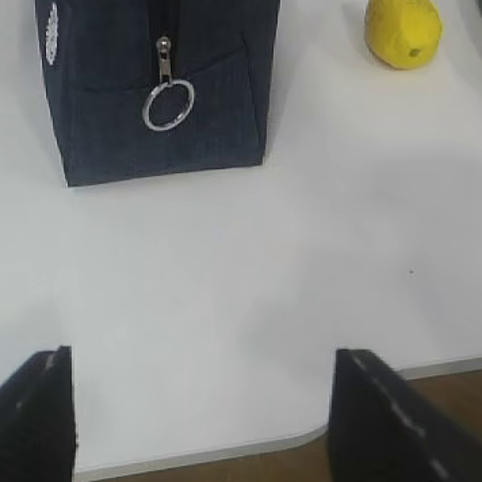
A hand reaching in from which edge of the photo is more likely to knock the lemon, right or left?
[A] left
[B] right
B
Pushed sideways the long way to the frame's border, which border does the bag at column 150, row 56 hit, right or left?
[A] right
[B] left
A
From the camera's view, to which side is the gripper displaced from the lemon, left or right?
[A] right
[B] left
B
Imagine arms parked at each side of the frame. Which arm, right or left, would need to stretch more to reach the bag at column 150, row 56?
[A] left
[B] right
B
